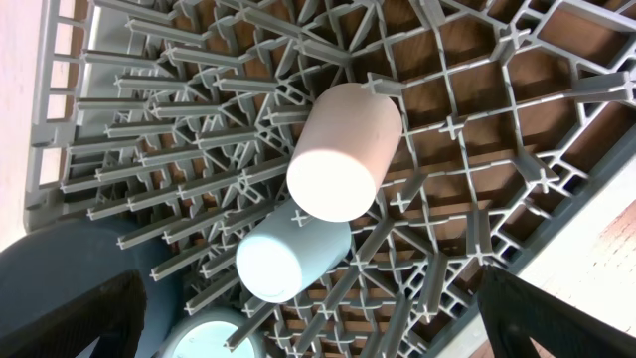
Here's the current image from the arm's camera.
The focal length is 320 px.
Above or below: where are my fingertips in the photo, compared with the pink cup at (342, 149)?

below

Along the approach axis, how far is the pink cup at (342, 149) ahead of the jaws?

10.6 cm

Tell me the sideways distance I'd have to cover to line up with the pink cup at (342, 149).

right 1.5 cm

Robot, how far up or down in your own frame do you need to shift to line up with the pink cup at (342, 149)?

up 0.8 cm

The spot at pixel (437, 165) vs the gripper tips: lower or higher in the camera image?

higher

